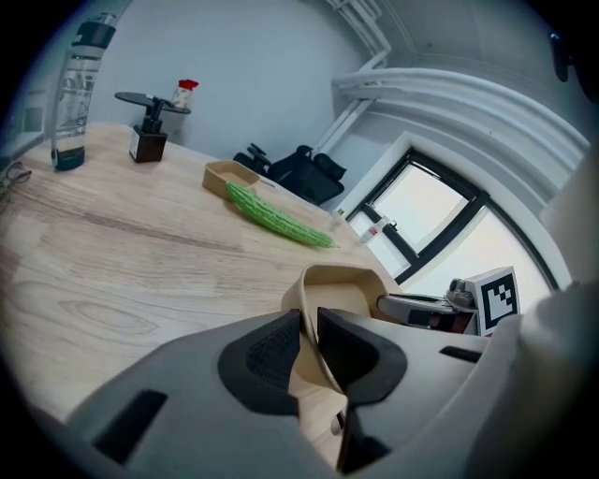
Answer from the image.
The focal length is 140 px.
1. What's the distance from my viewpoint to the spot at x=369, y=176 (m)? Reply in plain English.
From the lens, the spot at x=369, y=176 is about 1.304 m away.
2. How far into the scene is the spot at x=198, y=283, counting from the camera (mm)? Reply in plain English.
The depth of the spot at x=198, y=283 is 142 mm.
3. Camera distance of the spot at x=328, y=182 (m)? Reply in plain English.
Relative to the camera, the spot at x=328, y=182 sits at a depth of 1.202 m.
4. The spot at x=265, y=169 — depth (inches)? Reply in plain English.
From the lens, the spot at x=265, y=169 is about 73.1 in away.
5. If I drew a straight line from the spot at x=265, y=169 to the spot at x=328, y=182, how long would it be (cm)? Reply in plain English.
Going straight from the spot at x=265, y=169 to the spot at x=328, y=182 covers 111.3 cm.
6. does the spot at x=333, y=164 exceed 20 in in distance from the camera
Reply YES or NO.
YES.
